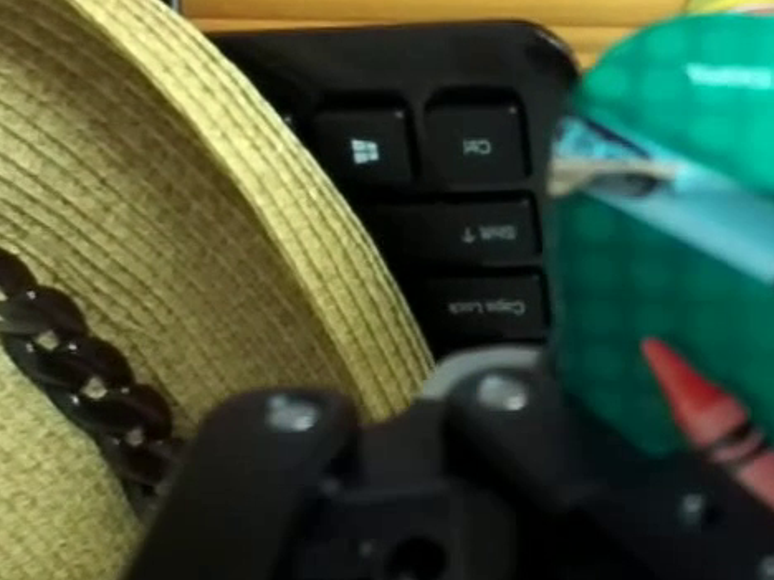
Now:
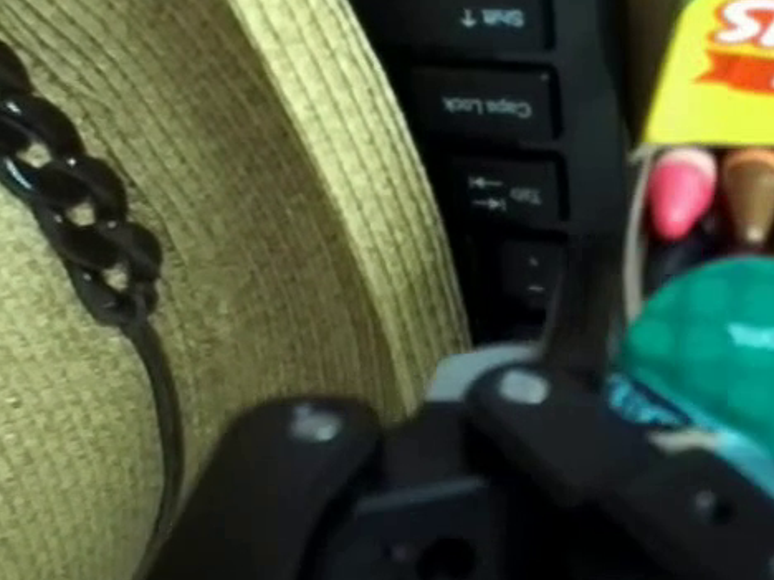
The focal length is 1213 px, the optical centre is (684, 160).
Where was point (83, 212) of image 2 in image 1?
[132, 432]
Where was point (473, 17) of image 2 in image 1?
[472, 234]
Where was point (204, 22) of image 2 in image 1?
[242, 261]
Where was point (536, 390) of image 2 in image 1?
on the gripper
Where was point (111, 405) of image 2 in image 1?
out of view
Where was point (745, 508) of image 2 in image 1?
on the gripper
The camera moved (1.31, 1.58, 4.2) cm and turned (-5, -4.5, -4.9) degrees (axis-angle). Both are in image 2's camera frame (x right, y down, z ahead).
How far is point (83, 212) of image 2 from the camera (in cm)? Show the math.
Match in image 1: (132, 432)
Lens distortion: small
With the camera's turn undone = (132, 432) rotated by (5, 4.5, 4.9) degrees = (234, 274)
Disparity in x = 234 - 83 = 151 px
Pixels from centre = 234 - 684 = -450 px
Depth = (focal length · move right - pixels from centre · move ahead) / disparity = (1213 · 1.31 - (-450) · 4.2) / 151 = (1589.03 - (-1890)) / 151 = 3479.03 / 151 = 23.0 cm
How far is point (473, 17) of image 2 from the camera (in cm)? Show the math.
Match in image 1: (472, 234)
Lens distortion: small
With the camera's turn undone = (472, 234) rotated by (5, 4.5, 4.9) degrees = (568, 114)
Disparity in y = 114 - 17 = 97 px
Pixels from centre = 114 - 160 = -46 px
Depth = (focal length · move down - pixels from centre · move ahead) / disparity = (1213 · 1.58 - (-46) · 4.2) / 97 = (1916.54 - (-193.2)) / 97 = 2109.74 / 97 = 21.7 cm
